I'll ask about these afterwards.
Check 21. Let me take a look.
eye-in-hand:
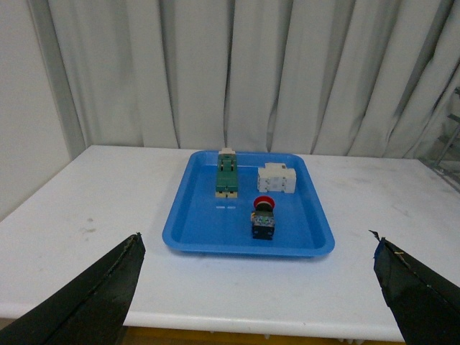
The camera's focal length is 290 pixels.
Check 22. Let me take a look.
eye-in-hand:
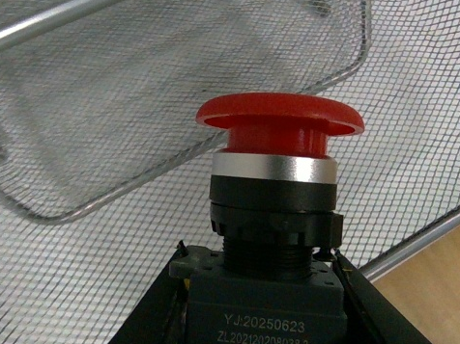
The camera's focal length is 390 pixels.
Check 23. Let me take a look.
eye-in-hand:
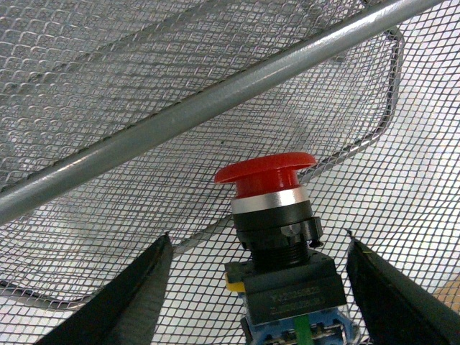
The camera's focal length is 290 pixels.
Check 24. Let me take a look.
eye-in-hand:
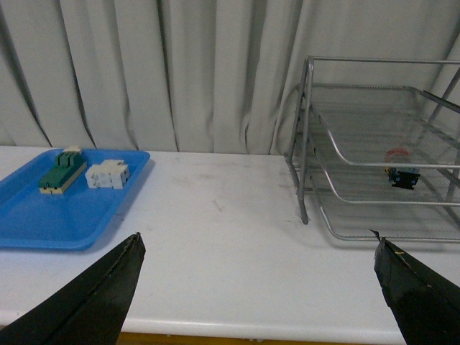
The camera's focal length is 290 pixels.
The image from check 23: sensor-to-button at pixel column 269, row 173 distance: 10.0 cm.
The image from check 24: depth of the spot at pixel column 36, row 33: 59.4 cm.
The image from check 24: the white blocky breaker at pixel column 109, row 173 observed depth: 59.6 cm.
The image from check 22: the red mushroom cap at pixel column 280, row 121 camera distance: 7.7 cm.
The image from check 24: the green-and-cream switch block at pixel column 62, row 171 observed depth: 61.5 cm.
